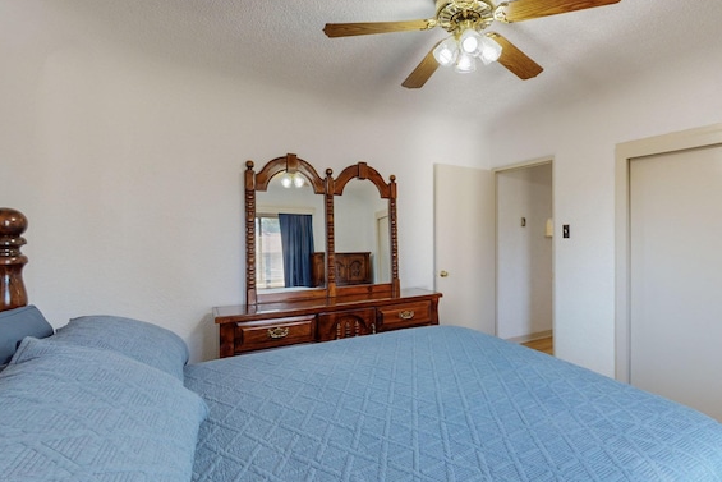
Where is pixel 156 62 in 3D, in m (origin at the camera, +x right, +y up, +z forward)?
(-1.32, 1.16, 2.26)

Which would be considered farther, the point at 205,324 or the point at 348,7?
the point at 205,324

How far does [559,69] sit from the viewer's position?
7.58 ft

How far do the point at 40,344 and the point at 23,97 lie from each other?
184 centimetres

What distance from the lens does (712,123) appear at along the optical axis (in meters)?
2.11

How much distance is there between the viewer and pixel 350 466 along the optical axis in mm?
786

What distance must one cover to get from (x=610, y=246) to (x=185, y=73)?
11.1 feet

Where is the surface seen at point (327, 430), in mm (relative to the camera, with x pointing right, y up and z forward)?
(-86, -499, 927)

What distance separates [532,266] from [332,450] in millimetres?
3883

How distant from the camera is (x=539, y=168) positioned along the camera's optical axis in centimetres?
405

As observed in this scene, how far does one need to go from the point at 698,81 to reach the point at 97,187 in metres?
3.89

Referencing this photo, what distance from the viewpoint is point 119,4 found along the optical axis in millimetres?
1743

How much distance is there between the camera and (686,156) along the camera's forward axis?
2280mm

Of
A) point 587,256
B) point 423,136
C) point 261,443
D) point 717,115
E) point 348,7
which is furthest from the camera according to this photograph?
point 423,136

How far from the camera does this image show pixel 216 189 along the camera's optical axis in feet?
8.26

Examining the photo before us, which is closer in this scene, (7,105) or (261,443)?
(261,443)

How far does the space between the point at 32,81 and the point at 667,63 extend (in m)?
3.82

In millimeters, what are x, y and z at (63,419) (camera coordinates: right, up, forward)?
(-502, -302, 611)

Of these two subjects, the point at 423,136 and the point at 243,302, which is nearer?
the point at 243,302

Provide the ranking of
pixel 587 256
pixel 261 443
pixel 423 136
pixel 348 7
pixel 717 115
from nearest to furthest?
1. pixel 261 443
2. pixel 348 7
3. pixel 717 115
4. pixel 587 256
5. pixel 423 136

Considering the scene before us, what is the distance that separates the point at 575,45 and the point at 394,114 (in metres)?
1.47

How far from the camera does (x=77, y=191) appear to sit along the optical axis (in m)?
2.12

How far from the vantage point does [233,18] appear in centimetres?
183
